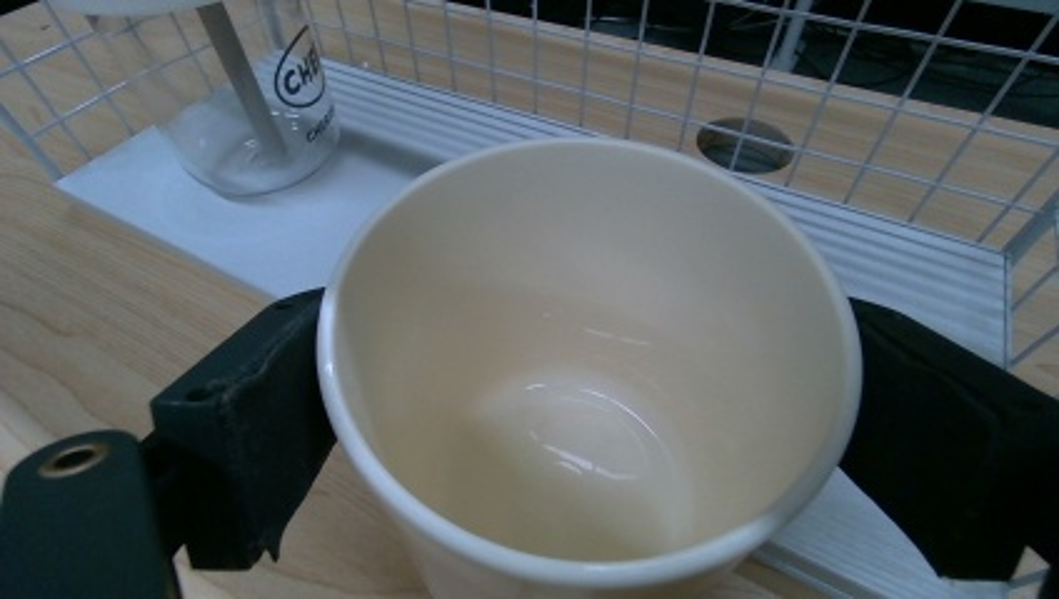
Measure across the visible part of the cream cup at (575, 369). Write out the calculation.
Real size ≈ 7.3 cm
Edge pixels: (320, 369), (857, 369)
Size in pixels = 857 - 320 = 537 px
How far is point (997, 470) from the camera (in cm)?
6.3
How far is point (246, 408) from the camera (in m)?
0.065
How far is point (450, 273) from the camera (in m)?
0.114
